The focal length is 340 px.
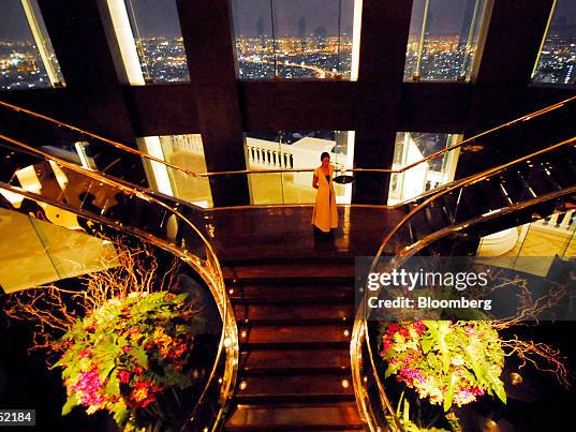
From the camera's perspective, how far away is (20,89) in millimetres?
7181

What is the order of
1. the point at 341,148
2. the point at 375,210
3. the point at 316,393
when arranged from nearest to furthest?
the point at 316,393
the point at 375,210
the point at 341,148

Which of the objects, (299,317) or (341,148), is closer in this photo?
(299,317)

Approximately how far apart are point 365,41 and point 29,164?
19.7 ft

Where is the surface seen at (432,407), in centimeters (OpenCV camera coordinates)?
(176, 234, 413)

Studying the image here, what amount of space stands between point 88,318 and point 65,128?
5.09 m

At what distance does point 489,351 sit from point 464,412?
165 centimetres

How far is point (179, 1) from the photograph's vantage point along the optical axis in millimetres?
6099

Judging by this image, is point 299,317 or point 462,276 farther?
point 462,276

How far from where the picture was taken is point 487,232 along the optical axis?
510 cm

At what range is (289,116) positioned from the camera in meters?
7.13

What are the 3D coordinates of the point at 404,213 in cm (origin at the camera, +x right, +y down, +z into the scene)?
(215, -4, 625)

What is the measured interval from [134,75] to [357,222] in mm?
5482

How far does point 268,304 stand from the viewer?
4.96m

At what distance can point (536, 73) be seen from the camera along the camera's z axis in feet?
20.0

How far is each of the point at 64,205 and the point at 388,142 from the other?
224 inches

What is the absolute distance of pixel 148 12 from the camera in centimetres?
688

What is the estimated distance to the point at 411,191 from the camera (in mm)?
8491

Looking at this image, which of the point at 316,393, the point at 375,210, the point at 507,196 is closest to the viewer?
the point at 316,393

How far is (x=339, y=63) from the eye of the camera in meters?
6.81

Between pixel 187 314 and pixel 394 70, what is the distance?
5469 mm

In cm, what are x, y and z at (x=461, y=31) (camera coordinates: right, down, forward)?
(327, -347, 637)

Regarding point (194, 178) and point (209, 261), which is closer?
point (209, 261)
